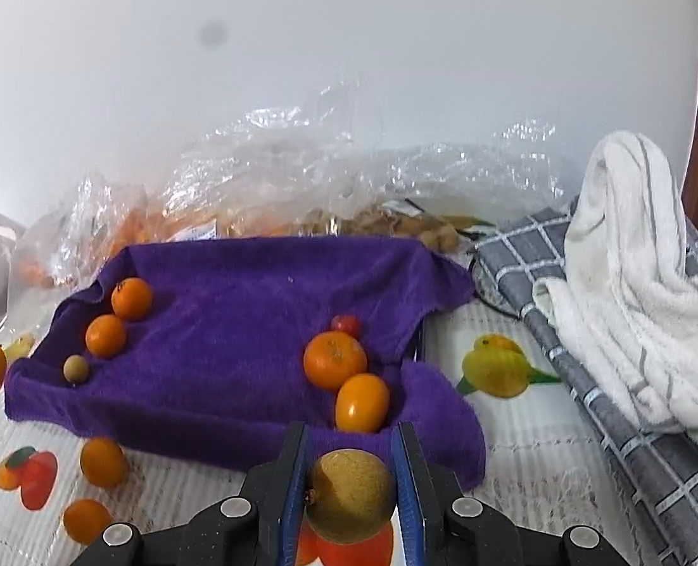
### Please compare the yellow-brown fruit at (351, 494) and the surface at (485, 406) and say which is nearer to the camera.
The yellow-brown fruit at (351, 494)

### Please compare the surface at (25, 448) and the surface at (334, 218) and say which is nearer to the camera.
The surface at (25, 448)

### Please compare the surface at (361, 476) and the surface at (342, 221) and say which is nearer to the camera.
The surface at (361, 476)

### Please compare the surface at (546, 469) and the surface at (379, 42) and say which is nearer to the camera.
The surface at (546, 469)

### What is the Euclidean distance between the yellow-brown fruit at (351, 494) and the surface at (361, 476)? Report lengths in centimetres.
0.6 cm

### Tell me how far it is between the surface at (342, 221) and the surface at (334, 218). Report lengths in centimetres.
0.8 cm

